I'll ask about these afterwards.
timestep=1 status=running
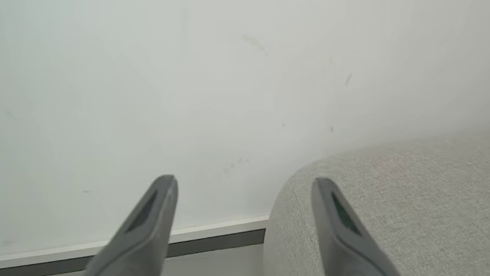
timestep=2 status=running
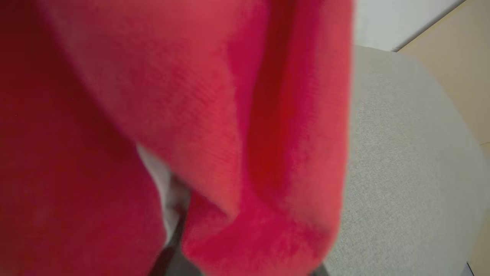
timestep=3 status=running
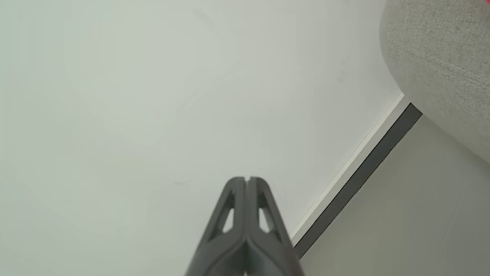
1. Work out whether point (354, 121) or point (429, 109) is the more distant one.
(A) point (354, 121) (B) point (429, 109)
A
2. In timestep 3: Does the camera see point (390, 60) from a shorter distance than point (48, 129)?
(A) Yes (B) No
A
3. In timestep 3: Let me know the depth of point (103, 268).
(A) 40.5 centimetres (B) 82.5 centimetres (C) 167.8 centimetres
B
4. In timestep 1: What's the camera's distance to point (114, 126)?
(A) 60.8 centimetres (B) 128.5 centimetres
A
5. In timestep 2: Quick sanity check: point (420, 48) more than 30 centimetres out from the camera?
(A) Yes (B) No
A
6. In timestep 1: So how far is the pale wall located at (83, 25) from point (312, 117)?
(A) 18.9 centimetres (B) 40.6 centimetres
B
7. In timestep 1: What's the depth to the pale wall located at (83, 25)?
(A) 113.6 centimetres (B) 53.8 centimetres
B
